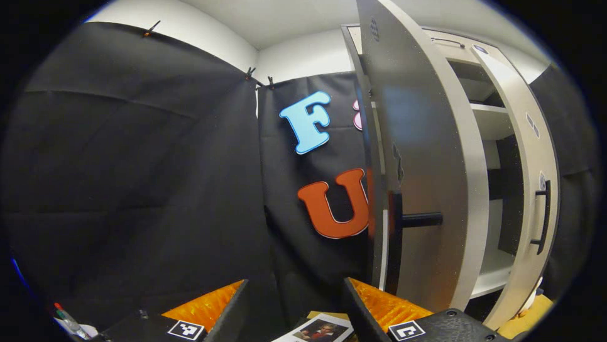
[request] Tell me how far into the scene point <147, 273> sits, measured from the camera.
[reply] 0.424 meters.
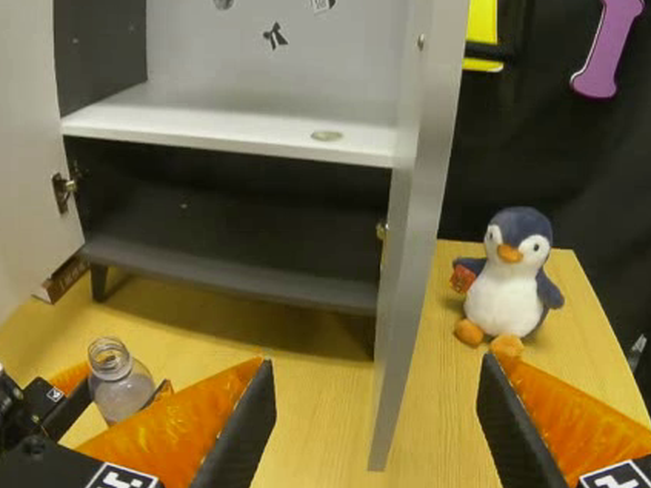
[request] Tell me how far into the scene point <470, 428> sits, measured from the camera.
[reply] 0.492 meters.
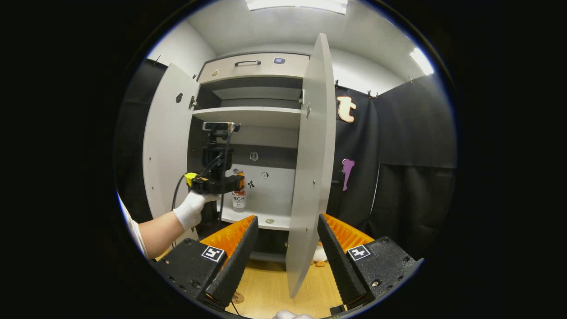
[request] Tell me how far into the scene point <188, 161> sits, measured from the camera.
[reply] 0.472 meters.
